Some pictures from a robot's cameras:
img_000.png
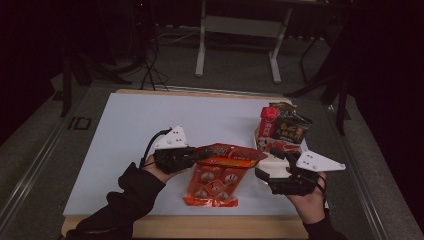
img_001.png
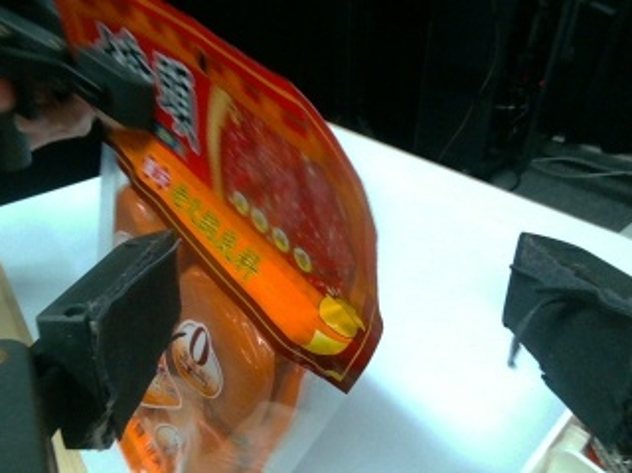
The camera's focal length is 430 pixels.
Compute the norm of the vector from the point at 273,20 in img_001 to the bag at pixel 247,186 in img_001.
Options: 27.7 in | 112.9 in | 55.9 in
55.9 in
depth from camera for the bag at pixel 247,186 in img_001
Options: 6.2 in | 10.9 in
6.2 in
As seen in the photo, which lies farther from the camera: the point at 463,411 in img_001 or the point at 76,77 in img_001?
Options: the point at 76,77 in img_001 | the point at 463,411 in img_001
the point at 463,411 in img_001
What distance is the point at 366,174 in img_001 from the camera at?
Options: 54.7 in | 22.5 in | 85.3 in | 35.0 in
22.5 in
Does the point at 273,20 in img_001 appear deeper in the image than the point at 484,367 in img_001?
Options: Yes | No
Yes
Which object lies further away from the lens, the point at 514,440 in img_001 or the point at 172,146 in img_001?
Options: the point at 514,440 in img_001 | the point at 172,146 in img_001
the point at 514,440 in img_001
